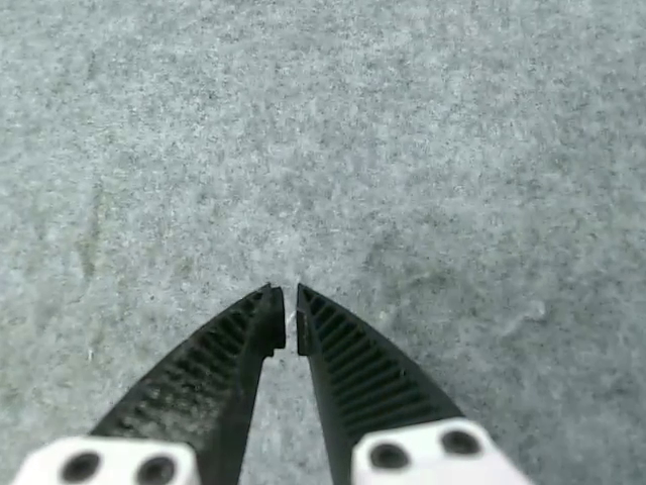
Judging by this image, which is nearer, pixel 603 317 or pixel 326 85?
pixel 603 317

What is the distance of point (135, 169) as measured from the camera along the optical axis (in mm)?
190

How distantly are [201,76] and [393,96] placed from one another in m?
0.08

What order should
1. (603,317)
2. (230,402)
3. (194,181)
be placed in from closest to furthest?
(230,402) → (603,317) → (194,181)

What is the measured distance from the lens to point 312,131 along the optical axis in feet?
0.60

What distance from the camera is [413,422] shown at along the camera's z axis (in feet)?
0.28

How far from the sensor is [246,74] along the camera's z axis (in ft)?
0.64

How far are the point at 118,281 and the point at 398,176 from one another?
0.12 meters

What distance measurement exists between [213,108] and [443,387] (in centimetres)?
14.0

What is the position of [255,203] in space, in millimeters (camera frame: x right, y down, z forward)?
(-24, -13, 179)

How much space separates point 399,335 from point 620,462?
0.250ft

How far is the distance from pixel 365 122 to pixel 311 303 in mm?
87

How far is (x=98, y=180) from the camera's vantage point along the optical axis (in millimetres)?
191

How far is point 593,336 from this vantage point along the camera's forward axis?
150mm

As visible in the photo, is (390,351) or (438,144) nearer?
(390,351)

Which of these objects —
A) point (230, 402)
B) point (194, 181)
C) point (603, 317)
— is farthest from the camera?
point (194, 181)

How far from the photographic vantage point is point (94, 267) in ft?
0.60

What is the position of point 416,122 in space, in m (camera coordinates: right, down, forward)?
(0.039, -0.044, 0.178)

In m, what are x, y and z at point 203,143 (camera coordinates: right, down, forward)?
(-0.047, -0.038, 0.189)

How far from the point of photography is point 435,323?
15.8 cm

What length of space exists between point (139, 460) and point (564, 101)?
0.584 ft

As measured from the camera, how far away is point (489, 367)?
15.2cm
